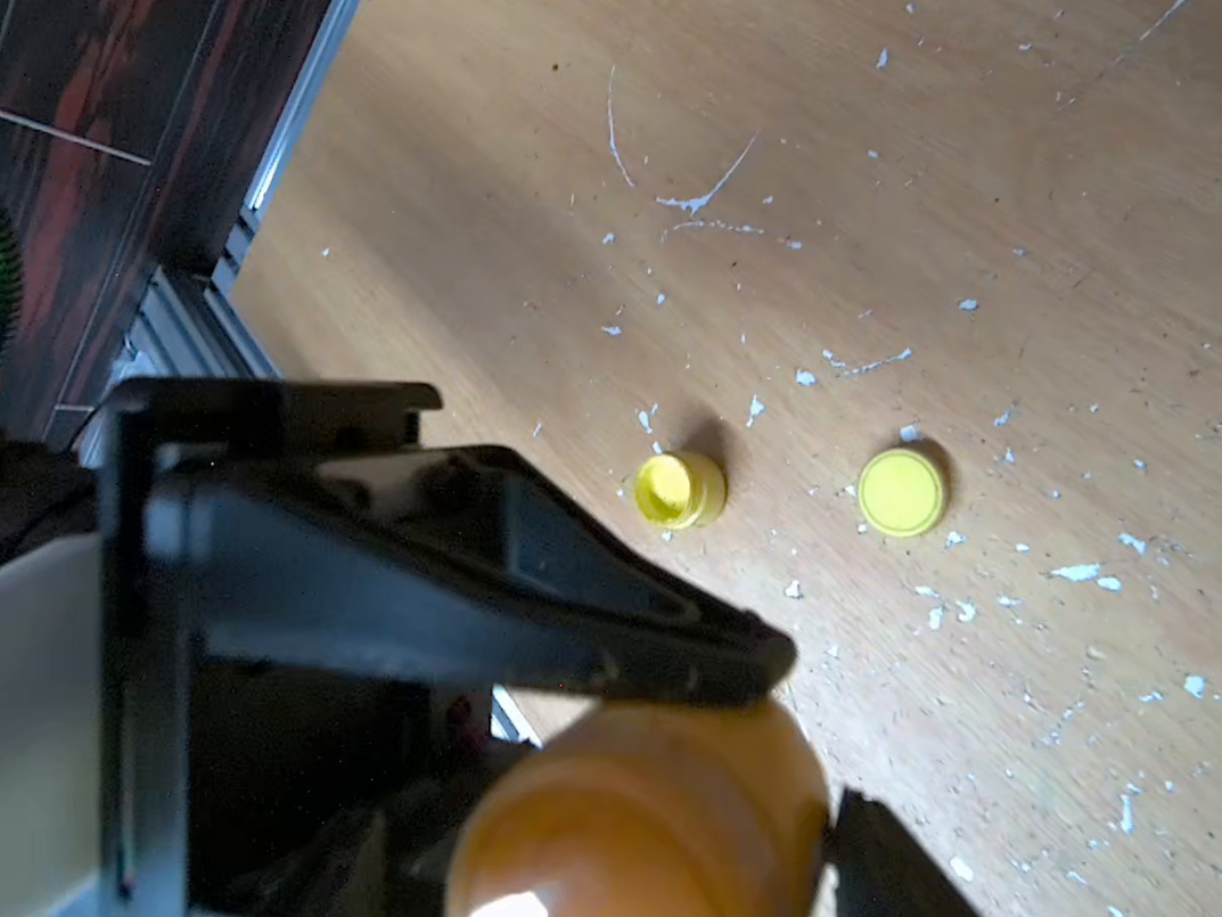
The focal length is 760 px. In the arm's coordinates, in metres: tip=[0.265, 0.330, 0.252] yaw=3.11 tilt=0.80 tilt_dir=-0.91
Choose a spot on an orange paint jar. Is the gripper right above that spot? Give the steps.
Orange paint jar: pixel (634, 907)
Spot straight below the gripper: (593, 847)
Gap right in the image: about 0.017 m
Gap up in the image: about 0.006 m (measured parallel to the ground, though from here the point appears below the landing spot)
Image right, in the arm's axes = (cos(yaw), sin(yaw)) = (cos(3.11), sin(3.11)) = (-1.000, 0.032)
Image up, in the arm's axes = (-sin(yaw), cos(yaw)) = (-0.032, -1.000)
Move = gap right * image right + gap up * image up = 0.017 * (-1.000, 0.032) + 0.006 * (-0.032, -1.000) = (-0.017, -0.005) m
New position = tip + move = (0.265, 0.330) + (-0.017, -0.005) = (0.248, 0.325) m
Length of the move = sqrt((-0.017)^2 + (-0.005)^2) = 0.018 m
Lined up (within 0.02 m)? 0.018 < 0.02, so yes
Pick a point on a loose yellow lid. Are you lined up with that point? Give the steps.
Loose yellow lid: pixel (900, 493)
Spot straight below the gripper: (593, 847)
Gap right in the image: about -0.011 m (measured parallel to the ground, though from here the point appears right of the landing spot)
Gap up in the image: about 0.048 m
Image right, in the arm's axes = (cos(yaw), sin(yaw)) = (cos(3.11), sin(3.11)) = (-1.000, 0.032)
Image up, in the arm's axes = (-sin(yaw), cos(yaw)) = (-0.032, -1.000)
Move = gap right * image right + gap up * image up = -0.011 * (-1.000, 0.032) + 0.048 * (-0.032, -1.000) = (0.009, -0.048) m
New position = tip + move = (0.265, 0.330) + (0.009, -0.048) = (0.274, 0.282) m
Length of the move = sqrt(0.009^2 + (-0.048)^2) = 0.049 m
Lined up (within 0.02 m)? 0.049 >= 0.02, so no
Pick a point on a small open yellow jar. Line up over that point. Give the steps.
Small open yellow jar: pixel (679, 489)
Spot straight below the gripper: (593, 847)
Gap right in the image: about -0.100 m (measured parallel to the ground, though from here the point appears right of the landing spot)
Gap up in the image: about 0.050 m
Image right, in the arm's axes = (cos(yaw), sin(yaw)) = (cos(3.11), sin(3.11)) = (-1.000, 0.032)
Image up, in the arm's axes = (-sin(yaw), cos(yaw)) = (-0.032, -1.000)
Move = gap right * image right + gap up * image up = -0.100 * (-1.000, 0.032) + 0.050 * (-0.032, -1.000) = (0.098, -0.053) m
New position = tip + move = (0.265, 0.330) + (0.098, -0.053) = (0.363, 0.277) m
Length of the move = sqrt(0.098^2 + (-0.053)^2) = 0.111 m
Lined up already (within 0.02 m)? 0.111 >= 0.02, so no
